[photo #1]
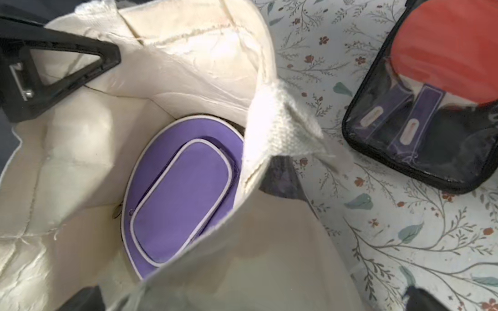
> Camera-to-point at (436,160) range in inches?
It's 13.3 inches away.
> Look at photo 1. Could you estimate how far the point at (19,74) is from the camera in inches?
Its depth is about 8.6 inches.
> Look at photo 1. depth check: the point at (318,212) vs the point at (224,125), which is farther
The point at (318,212) sits farther back.
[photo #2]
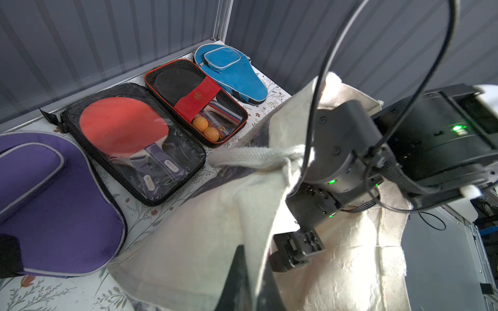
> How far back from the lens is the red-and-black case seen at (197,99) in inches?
That's 18.8 inches.
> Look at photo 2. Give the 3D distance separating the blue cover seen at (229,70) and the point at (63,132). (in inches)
It comes to 17.6 inches.
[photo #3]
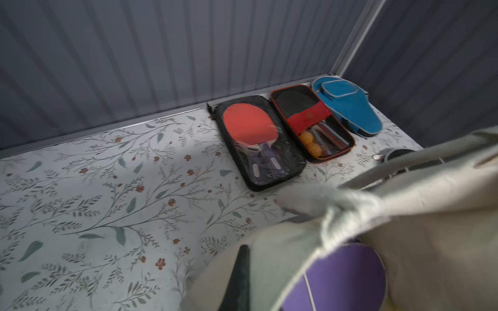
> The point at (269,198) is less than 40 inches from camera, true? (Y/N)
Y.
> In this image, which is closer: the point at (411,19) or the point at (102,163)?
It looks like the point at (102,163) is nearer.
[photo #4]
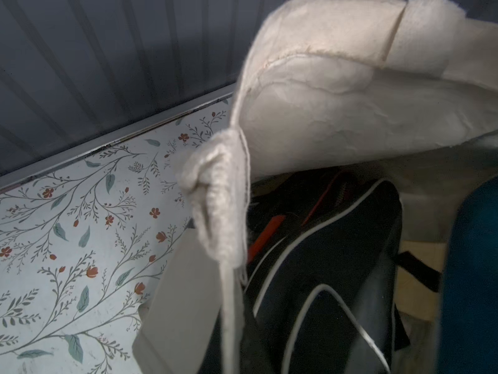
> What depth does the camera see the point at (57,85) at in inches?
It's roughly 10.8 inches from the lens.
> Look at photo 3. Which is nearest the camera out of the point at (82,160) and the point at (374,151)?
The point at (82,160) sits closer.
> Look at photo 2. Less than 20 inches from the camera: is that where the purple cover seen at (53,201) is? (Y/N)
Y.
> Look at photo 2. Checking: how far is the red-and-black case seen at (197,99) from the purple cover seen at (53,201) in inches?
Roughly 13.4 inches.
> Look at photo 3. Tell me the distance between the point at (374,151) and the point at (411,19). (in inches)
16.3 inches or so.
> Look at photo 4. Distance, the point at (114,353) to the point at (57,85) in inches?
approx 14.0 inches
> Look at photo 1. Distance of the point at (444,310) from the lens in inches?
That's 3.4 inches.
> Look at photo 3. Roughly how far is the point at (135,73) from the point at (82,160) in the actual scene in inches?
About 8.6 inches.
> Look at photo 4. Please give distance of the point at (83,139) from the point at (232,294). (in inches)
It's about 17.4 inches.
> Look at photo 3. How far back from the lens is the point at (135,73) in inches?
The camera is 16.2 inches from the point at (135,73).
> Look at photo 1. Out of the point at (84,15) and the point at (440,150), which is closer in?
Pretty sure it's the point at (84,15).
